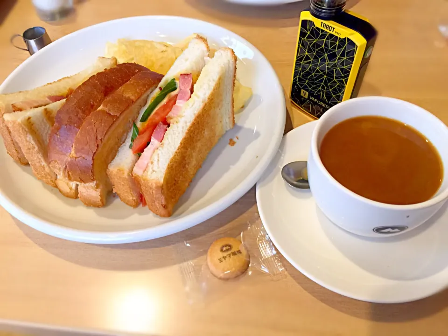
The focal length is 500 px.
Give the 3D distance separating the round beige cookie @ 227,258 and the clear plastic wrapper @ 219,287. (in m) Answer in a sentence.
The vector from the round beige cookie @ 227,258 to the clear plastic wrapper @ 219,287 has a length of 0.019m.
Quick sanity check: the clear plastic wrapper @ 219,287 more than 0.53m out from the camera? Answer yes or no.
No
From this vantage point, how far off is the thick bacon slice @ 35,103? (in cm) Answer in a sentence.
The thick bacon slice @ 35,103 appears at a camera distance of 37.9cm.
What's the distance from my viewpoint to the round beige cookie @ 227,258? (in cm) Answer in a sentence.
The round beige cookie @ 227,258 has a depth from the camera of 32.8cm.
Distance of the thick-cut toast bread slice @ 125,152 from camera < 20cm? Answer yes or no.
No
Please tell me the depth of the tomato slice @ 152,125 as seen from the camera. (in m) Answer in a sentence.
The range from the camera to the tomato slice @ 152,125 is 0.368m.
